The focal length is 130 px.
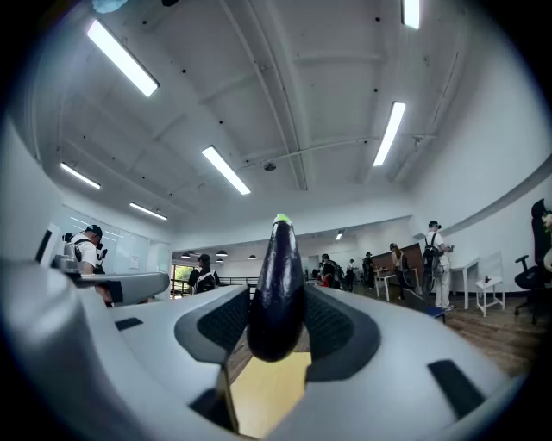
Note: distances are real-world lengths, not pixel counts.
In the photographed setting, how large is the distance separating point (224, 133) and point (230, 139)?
7.16 inches

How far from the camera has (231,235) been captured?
13.103 ft

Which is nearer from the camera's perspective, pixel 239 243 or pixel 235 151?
pixel 235 151

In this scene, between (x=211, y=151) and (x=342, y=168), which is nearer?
(x=211, y=151)

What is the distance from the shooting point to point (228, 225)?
418.4 cm

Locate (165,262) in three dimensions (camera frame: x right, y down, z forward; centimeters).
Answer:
(-471.2, 171.6, 427.3)

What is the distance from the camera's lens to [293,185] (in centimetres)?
393.5

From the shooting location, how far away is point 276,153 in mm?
2777

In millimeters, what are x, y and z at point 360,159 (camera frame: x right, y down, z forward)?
(2126, -1585, 2831)

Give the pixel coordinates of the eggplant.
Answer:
[278,288]

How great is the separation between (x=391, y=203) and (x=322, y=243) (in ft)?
12.92

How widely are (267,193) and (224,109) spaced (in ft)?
8.87

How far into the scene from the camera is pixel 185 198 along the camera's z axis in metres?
4.14

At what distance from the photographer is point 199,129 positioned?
79.21 inches

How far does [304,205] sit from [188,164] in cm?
333.0

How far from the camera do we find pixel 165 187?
3391 mm

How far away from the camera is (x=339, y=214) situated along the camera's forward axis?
331.3 cm

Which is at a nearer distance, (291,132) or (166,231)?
(291,132)
